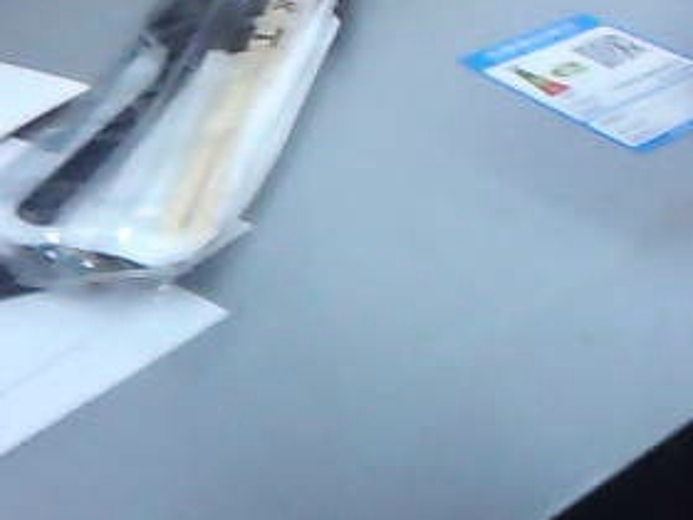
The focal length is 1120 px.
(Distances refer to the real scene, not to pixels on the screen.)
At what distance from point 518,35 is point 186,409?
5.89 inches

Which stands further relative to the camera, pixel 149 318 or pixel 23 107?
pixel 23 107

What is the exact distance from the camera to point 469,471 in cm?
16.5

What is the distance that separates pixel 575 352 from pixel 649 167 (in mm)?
62

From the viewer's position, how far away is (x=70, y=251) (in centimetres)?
20.8

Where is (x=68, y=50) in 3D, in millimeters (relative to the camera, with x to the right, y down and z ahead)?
(-71, -54, 301)

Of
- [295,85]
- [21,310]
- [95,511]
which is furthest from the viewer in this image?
[295,85]

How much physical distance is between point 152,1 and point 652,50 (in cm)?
14.2

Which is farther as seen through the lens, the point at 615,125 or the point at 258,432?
the point at 615,125

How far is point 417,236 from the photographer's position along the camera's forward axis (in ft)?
0.706

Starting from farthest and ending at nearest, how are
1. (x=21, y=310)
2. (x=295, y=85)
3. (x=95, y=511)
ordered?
(x=295, y=85)
(x=21, y=310)
(x=95, y=511)

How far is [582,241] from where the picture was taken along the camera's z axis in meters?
0.209

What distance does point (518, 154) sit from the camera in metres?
0.237

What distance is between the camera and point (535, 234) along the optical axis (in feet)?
0.697

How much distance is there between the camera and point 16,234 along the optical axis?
21.2 cm

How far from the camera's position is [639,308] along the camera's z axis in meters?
0.191

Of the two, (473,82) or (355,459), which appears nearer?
(355,459)

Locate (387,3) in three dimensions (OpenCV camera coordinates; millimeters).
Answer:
(11, -72, 313)

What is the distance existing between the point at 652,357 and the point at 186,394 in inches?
2.93

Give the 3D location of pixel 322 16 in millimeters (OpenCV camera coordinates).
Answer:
(-6, -61, 280)

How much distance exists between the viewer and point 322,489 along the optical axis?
0.543 ft

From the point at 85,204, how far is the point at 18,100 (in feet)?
0.198

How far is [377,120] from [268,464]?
0.106 metres
